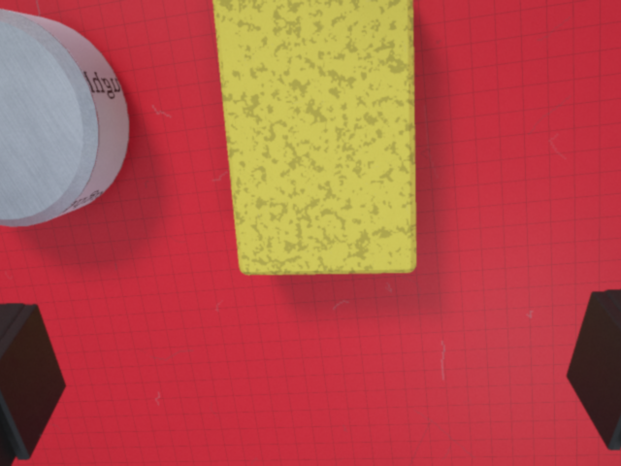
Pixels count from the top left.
> Please determine whether the can near column 13, row 116 is closer to the camera than the point at column 200, row 366.
yes
> The point at column 473, row 170 and the point at column 176, row 440: which of them is farther from the lens?
the point at column 176, row 440
> How far does the can near column 13, row 116 sit from the sponge near column 320, row 133? No need to be exact.
about 119 mm
> Tell which is farther away: the point at column 183, row 224 or the point at column 522, row 46.
the point at column 183, row 224
> am i right that the sponge near column 320, row 133 is further from camera than the point at column 9, row 6
no
